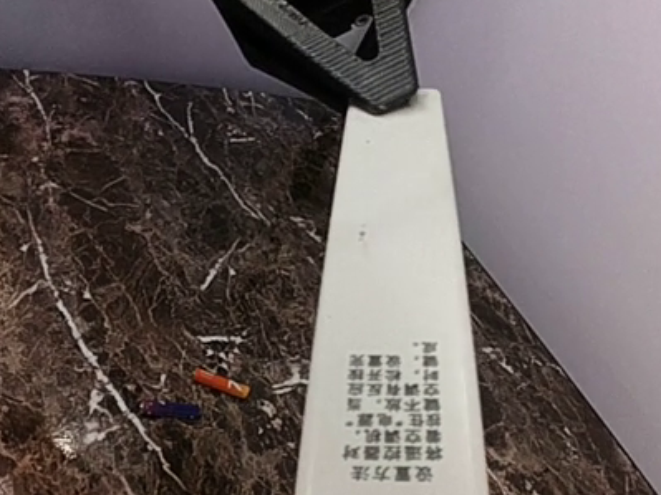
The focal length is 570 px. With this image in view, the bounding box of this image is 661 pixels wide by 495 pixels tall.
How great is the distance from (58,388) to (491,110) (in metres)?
0.624

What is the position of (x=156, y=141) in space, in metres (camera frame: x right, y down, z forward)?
(-0.199, -0.119, 0.619)

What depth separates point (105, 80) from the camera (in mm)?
668

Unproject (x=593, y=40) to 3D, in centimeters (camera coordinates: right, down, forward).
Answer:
(31.6, -25.5, 60.7)

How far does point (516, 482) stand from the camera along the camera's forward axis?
18.09 inches

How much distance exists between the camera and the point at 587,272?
0.630 m

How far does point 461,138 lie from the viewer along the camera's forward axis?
0.781m

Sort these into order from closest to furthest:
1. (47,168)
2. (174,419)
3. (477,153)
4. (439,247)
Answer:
(439,247) < (174,419) < (47,168) < (477,153)

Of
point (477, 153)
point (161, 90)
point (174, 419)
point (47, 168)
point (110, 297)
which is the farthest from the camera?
point (477, 153)

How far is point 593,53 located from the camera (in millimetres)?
608

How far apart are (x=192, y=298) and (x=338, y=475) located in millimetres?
409

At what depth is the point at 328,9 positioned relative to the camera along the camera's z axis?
190 millimetres

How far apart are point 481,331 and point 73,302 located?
41.9 centimetres

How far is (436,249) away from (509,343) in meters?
0.540

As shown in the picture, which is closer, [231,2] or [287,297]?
[231,2]

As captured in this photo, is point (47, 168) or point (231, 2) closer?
point (231, 2)

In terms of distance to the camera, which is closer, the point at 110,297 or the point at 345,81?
the point at 345,81

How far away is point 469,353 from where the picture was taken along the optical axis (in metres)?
0.097

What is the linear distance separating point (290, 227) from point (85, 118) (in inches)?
10.50

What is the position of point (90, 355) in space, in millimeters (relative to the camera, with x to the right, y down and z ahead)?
(-177, 78, 387)

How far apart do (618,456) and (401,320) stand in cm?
57.1

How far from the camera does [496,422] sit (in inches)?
19.99

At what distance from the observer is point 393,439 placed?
3.35 inches
